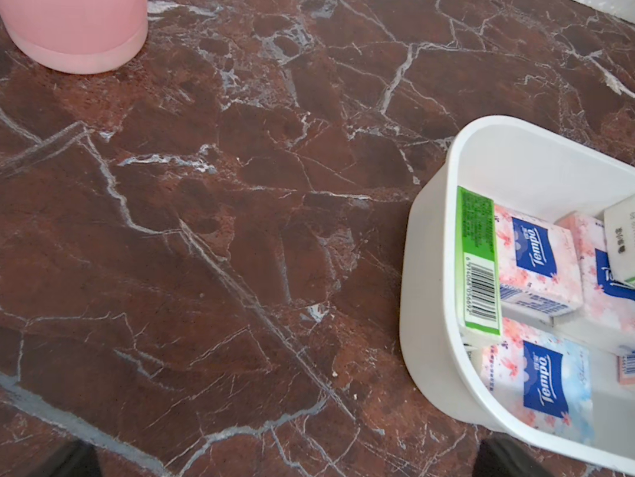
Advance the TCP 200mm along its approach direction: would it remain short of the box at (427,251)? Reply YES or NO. NO
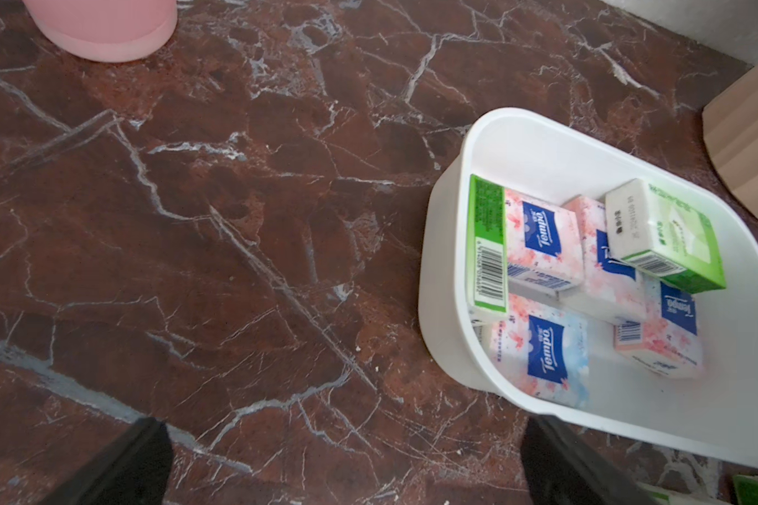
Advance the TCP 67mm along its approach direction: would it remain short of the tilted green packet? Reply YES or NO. YES
